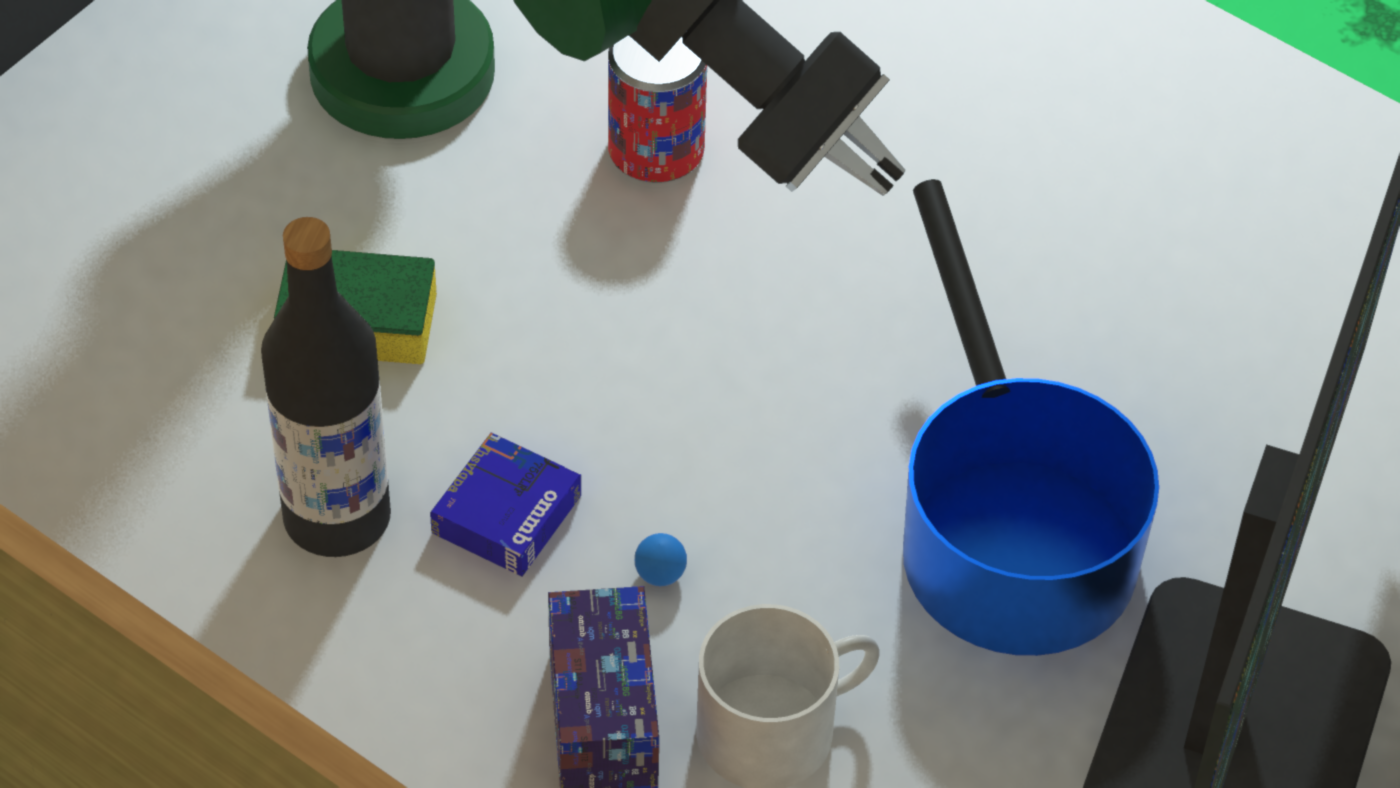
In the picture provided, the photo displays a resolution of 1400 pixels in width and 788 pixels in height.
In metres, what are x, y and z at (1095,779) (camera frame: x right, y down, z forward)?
(0.263, 0.256, 2.245)

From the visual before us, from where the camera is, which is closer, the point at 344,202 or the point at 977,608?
the point at 977,608

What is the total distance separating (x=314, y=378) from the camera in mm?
2202

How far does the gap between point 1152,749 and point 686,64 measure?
621mm

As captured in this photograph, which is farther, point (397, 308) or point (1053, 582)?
point (397, 308)

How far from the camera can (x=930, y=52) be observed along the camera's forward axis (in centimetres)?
266.3

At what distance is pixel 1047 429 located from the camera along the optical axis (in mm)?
2379

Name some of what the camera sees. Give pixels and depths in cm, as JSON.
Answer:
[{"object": "can", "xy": [655, 111], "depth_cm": 250.4}, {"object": "box", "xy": [603, 689], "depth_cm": 220.0}]

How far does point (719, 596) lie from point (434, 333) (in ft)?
1.018

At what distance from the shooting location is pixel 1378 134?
8.593 ft

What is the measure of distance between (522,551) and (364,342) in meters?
0.206

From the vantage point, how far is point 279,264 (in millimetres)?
2516

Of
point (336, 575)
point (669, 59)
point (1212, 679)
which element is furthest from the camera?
point (669, 59)

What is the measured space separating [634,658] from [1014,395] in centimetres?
34.2

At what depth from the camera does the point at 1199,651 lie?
2.309 meters

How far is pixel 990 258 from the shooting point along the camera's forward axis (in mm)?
2534

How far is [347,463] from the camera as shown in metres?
2.274

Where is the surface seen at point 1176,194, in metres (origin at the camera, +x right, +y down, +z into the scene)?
(0.363, -0.152, 2.577)
